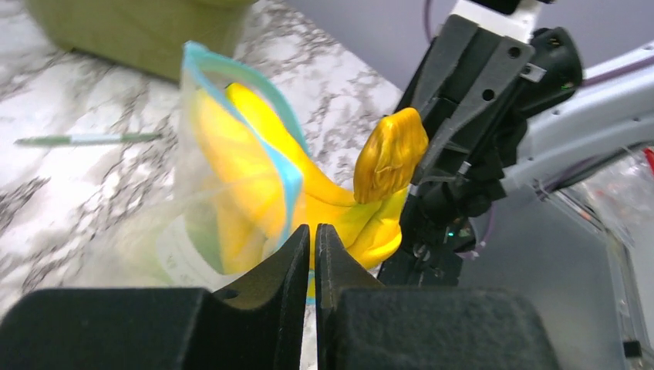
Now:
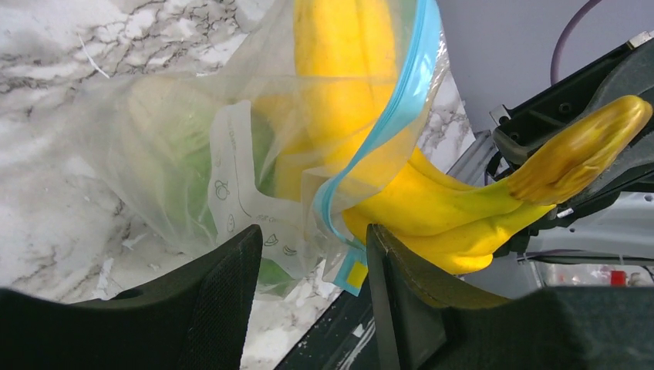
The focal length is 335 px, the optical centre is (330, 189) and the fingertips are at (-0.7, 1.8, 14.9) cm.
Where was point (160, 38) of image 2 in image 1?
[129, 187]
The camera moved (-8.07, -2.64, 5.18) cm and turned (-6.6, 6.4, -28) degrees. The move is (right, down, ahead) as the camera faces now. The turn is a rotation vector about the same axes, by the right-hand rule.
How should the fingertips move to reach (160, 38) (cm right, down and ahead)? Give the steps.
In image 1: (129, 187)
Lens distortion: small
With the camera's turn undone = (129, 187) rotated by (6.6, -6.4, 28) degrees = (107, 34)
Shift in x = 107 - 160 = -53 px
Pixels from centre = 107 - 330 = -223 px
Depth = (focal length * move right - pixels from centre * move ahead) / shift = (335 * (-8.07) - (-223) * 5.18) / (-53) = (-2703.45 - (-1155.14)) / (-53) = -1548.31 / (-53) = 29.2 cm
Right of the camera ≈ -15.0 cm
Down from the camera ≈ -13.3 cm
Offset = (right, down, depth) - fingertips = (-15.0, -13.3, 29.2) - (-0.7, 1.8, 14.9) = (-14.3, -15.1, 14.3) cm
Between the fingers? no
